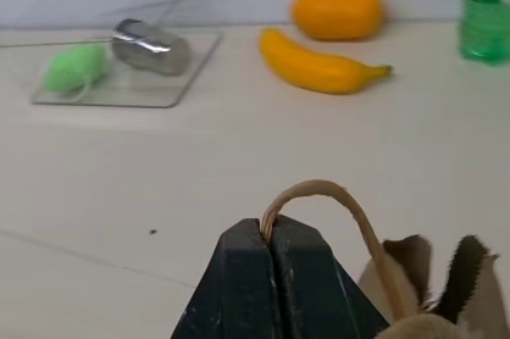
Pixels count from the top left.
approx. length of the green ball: 9 centimetres
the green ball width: 5 centimetres
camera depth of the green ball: 61 centimetres
